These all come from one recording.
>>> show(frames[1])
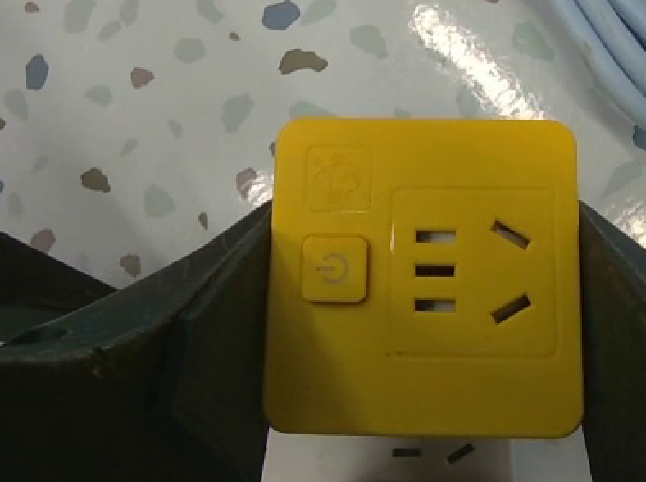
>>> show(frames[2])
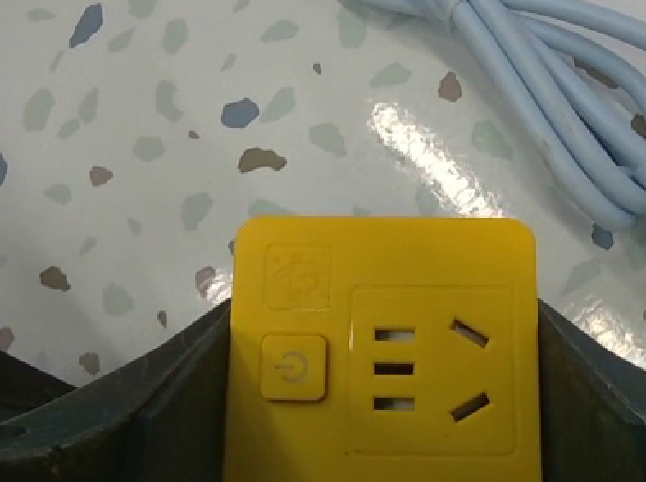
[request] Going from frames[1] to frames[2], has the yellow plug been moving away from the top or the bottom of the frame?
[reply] the top
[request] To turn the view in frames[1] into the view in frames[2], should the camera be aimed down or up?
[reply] up
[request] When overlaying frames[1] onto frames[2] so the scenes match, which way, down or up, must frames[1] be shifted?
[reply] down
